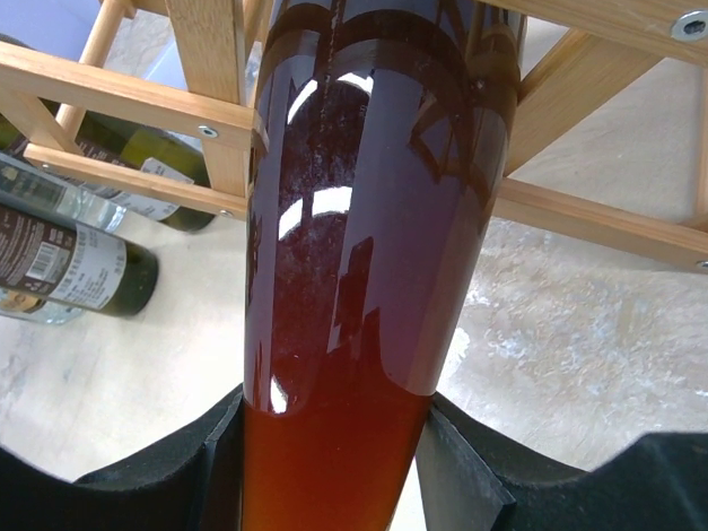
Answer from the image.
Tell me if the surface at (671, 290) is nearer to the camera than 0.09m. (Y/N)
N.

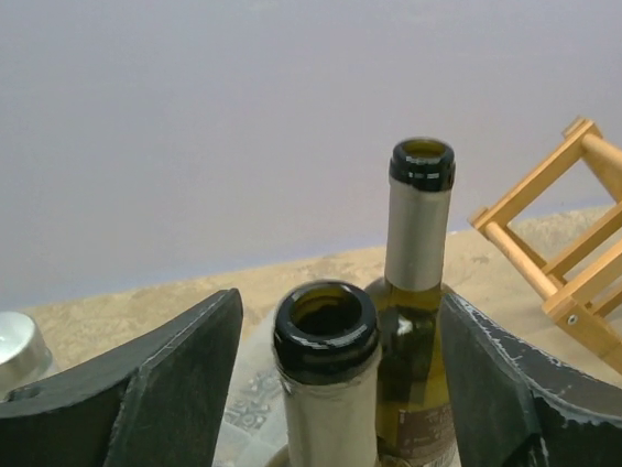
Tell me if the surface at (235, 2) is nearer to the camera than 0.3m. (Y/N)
N.

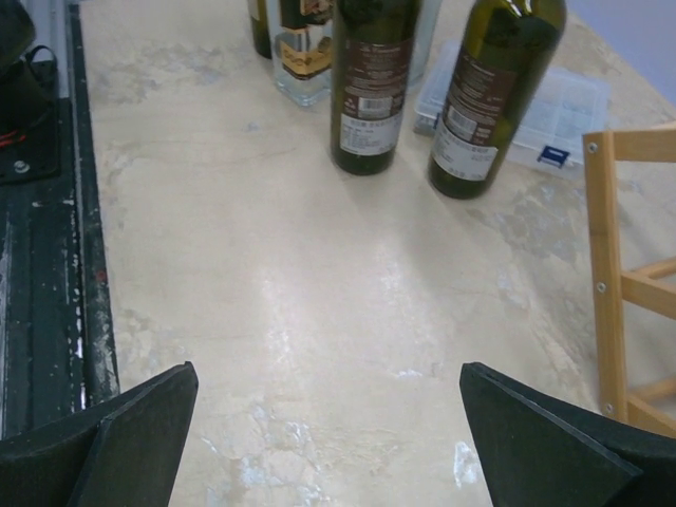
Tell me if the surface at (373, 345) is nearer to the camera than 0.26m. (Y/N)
N.

